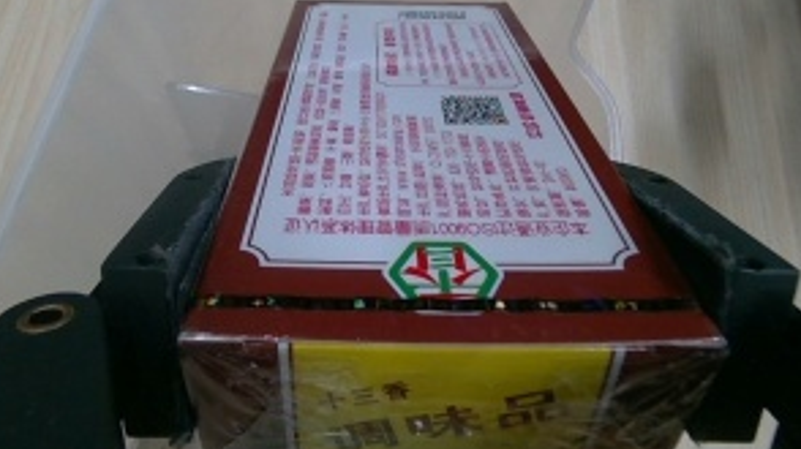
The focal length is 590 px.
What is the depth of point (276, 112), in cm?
10.4
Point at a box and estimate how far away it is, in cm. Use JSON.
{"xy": [448, 317], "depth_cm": 6.7}
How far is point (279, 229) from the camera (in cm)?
7.9
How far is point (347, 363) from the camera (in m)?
0.064
